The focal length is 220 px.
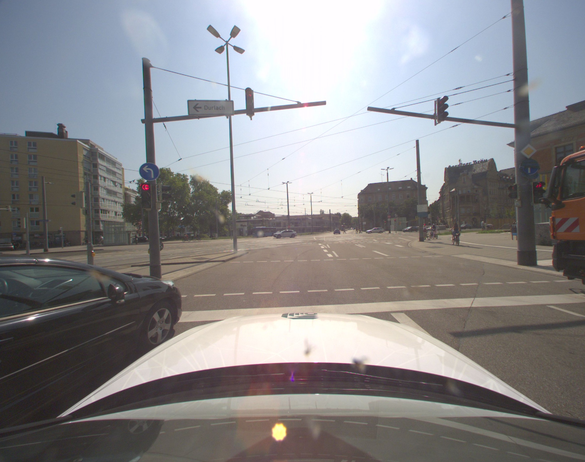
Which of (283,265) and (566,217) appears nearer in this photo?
(566,217)

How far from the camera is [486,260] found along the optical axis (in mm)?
9895

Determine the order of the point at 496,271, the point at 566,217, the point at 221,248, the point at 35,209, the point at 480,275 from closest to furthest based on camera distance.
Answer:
the point at 566,217 < the point at 480,275 < the point at 496,271 < the point at 221,248 < the point at 35,209

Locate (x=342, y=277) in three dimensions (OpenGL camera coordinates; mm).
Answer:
(1489, -1525, -7143)

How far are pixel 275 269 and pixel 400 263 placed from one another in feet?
18.2

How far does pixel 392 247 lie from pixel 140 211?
62.8 m

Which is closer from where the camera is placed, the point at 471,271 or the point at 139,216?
the point at 471,271

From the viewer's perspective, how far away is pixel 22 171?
45.1m

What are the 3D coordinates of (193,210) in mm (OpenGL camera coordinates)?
(-30630, 5589, -64928)

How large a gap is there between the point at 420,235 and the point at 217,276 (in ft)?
70.8

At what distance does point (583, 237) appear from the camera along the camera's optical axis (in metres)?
4.15

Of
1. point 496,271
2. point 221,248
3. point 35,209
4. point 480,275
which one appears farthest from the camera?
point 35,209

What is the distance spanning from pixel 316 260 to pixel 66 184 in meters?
62.8

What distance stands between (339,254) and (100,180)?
213ft

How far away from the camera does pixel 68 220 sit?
47026 millimetres

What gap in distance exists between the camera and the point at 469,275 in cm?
706

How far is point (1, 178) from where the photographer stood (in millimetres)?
44124

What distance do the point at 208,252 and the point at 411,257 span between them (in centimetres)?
1431

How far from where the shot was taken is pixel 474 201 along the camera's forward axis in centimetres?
7963

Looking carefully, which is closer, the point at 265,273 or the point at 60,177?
the point at 265,273

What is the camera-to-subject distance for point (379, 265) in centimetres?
916

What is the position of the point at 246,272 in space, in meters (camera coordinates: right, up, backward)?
(-1.87, -1.60, -8.18)

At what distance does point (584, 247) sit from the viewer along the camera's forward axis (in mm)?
4079
